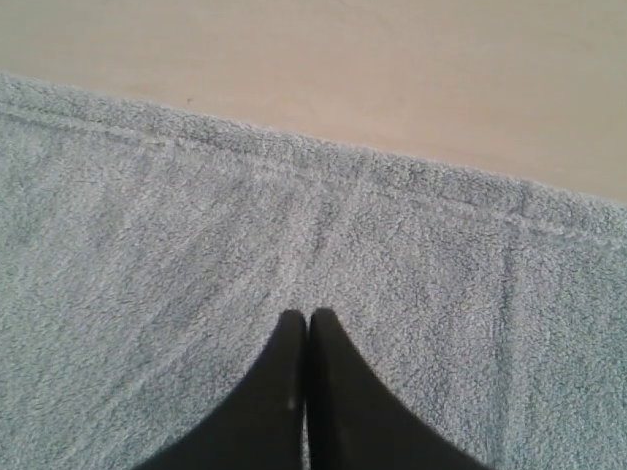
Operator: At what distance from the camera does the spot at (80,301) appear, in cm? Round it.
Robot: 20
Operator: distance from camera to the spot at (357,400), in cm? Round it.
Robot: 8
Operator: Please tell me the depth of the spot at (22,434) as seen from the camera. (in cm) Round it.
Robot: 19
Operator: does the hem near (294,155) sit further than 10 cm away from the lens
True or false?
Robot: True.
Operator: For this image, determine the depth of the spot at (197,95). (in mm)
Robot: 234
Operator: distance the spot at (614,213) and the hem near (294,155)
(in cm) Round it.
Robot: 14
